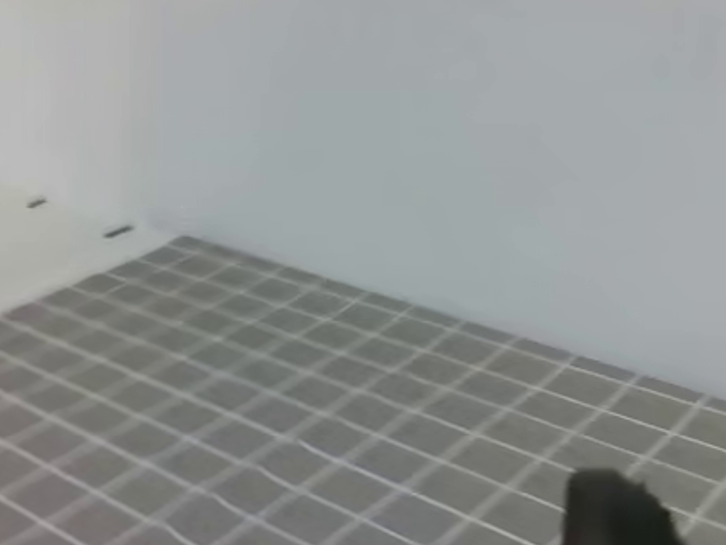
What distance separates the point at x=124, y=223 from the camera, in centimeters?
110.4 cm or so.
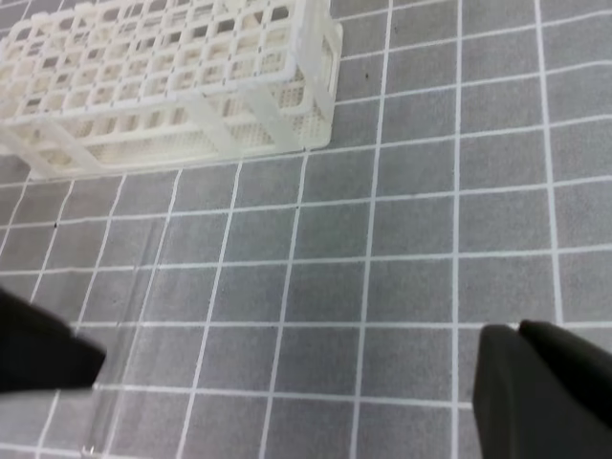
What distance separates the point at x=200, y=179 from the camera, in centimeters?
40.0 cm or so.
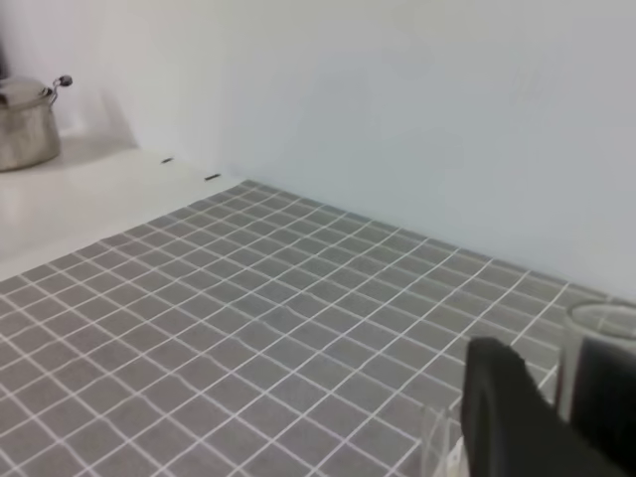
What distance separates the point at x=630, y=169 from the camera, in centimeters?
63.3 cm or so.
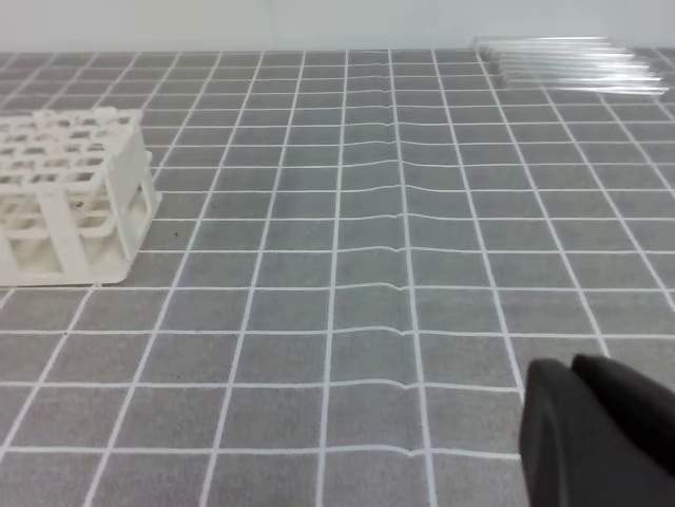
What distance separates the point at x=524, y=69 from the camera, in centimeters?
65.0 cm or so.
